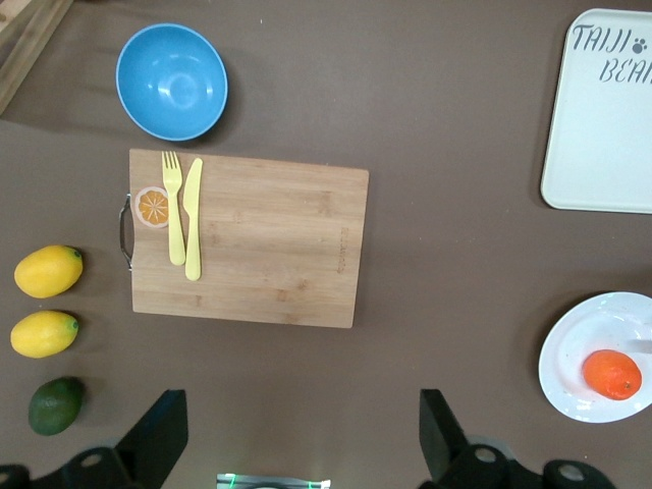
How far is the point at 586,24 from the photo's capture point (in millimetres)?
529

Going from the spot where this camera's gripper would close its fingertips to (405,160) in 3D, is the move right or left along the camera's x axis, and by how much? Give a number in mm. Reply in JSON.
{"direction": "right", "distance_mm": 120}

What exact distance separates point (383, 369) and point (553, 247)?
32.4cm

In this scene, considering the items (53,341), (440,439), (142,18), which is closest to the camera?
(440,439)

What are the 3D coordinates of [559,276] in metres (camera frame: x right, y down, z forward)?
(0.358, 0.043, 0.609)

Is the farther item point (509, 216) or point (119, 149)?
point (509, 216)

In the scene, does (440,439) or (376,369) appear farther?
(376,369)

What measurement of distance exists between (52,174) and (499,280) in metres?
0.67

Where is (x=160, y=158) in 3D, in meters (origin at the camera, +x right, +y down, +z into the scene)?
(-0.230, -0.123, 0.536)

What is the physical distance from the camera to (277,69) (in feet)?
1.74

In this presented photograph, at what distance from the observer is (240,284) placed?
0.58m

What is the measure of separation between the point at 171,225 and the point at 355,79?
0.32 metres

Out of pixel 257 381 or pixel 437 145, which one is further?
pixel 257 381

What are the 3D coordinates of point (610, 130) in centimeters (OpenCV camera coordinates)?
(40.4, -16.9, 56.1)

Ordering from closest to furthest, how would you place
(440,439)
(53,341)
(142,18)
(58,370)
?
(440,439), (142,18), (53,341), (58,370)

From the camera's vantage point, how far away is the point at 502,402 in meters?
0.66

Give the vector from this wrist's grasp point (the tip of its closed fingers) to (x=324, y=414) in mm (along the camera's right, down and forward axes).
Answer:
(2, 210, 483)

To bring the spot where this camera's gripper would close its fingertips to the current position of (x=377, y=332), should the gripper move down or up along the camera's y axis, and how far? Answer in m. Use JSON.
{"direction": "down", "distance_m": 0.069}

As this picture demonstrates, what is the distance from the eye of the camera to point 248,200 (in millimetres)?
554

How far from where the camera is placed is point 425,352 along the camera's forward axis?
24.77 inches

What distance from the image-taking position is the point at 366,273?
596 mm

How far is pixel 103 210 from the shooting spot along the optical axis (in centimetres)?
56.3

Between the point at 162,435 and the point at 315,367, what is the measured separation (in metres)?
0.52

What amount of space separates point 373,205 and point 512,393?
396 millimetres

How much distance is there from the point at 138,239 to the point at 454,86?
1.622 feet

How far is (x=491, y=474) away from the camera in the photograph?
0.10m

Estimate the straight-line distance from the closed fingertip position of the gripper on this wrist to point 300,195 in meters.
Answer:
0.42
